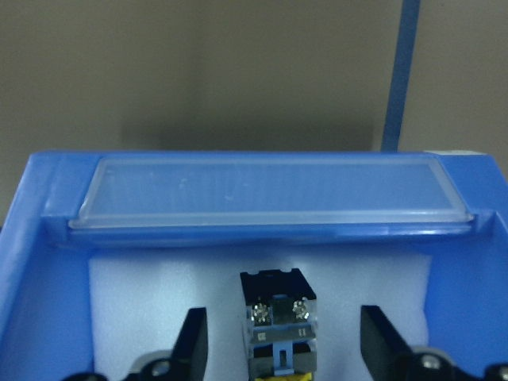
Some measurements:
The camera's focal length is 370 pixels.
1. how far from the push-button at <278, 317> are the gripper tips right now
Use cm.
0.7
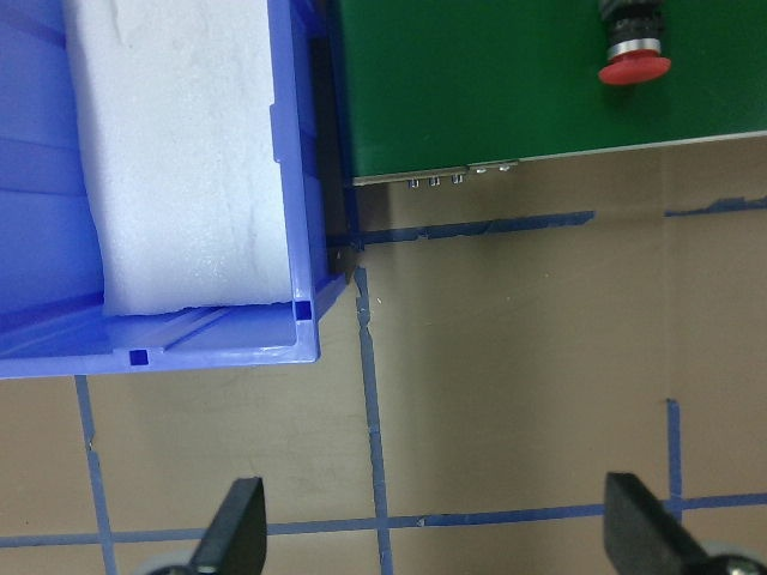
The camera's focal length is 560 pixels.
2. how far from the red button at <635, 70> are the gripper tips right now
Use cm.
28.7
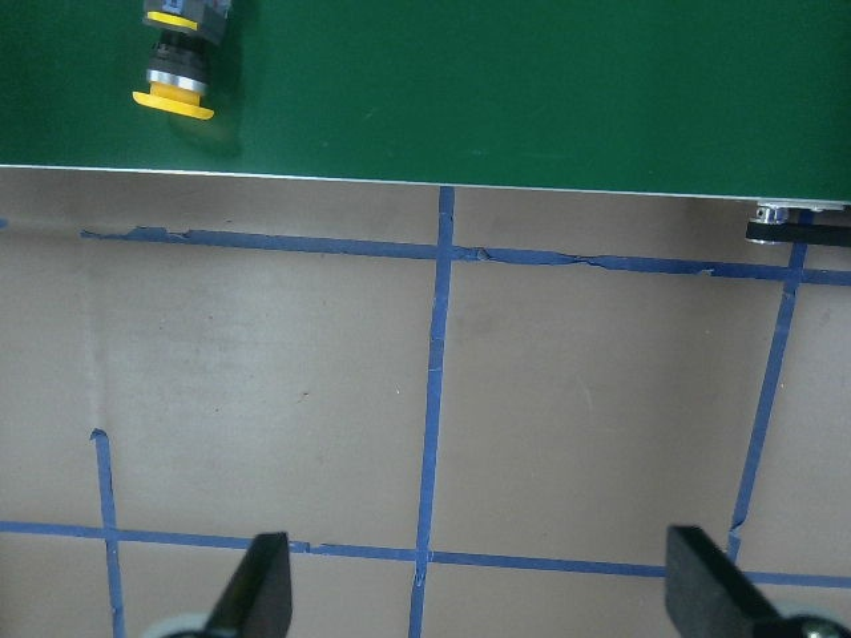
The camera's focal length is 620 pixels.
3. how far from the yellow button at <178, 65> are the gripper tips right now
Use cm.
28.1
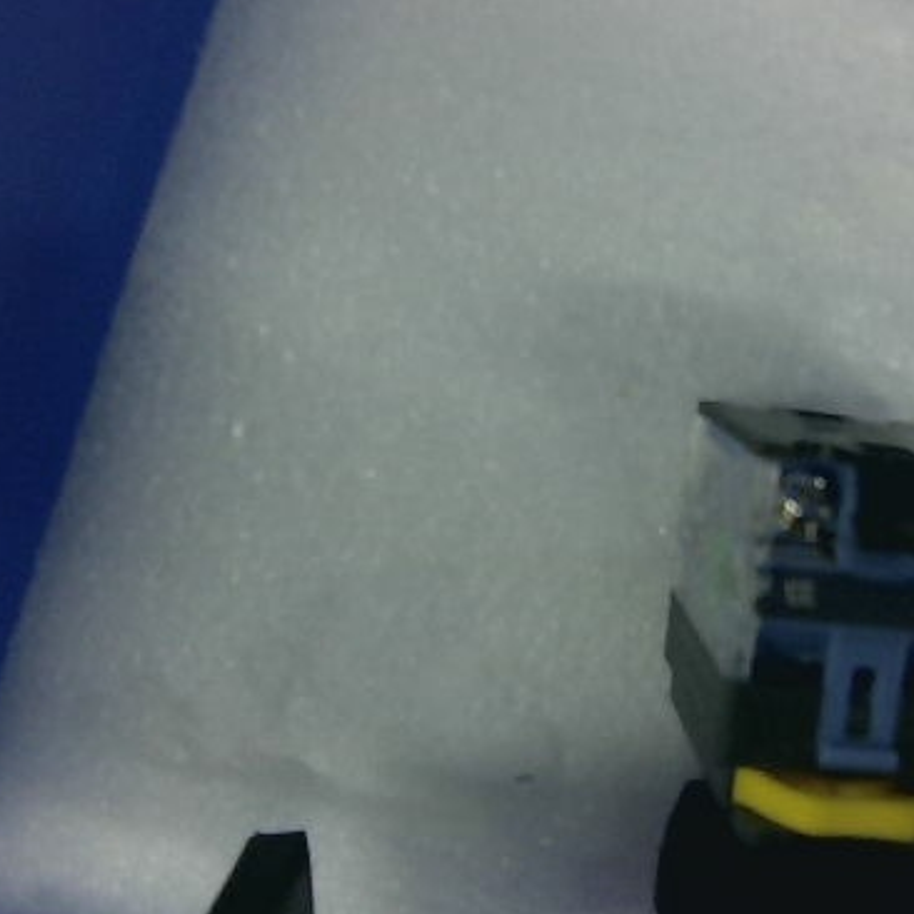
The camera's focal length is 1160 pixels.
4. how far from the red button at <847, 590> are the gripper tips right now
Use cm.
6.1
